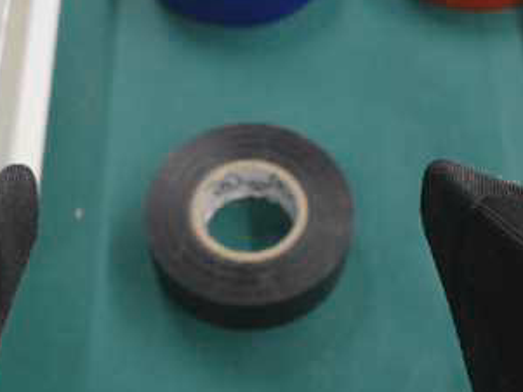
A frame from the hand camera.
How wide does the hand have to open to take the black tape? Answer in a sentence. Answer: I'd say 0.064 m.
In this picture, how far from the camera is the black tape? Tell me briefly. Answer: Approximately 0.336 m.
